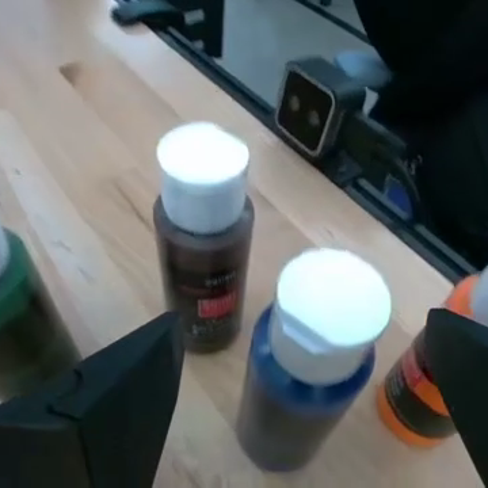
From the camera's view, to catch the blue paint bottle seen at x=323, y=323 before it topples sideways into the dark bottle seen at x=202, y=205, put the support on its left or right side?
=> left
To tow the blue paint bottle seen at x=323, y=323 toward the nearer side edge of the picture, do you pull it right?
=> yes
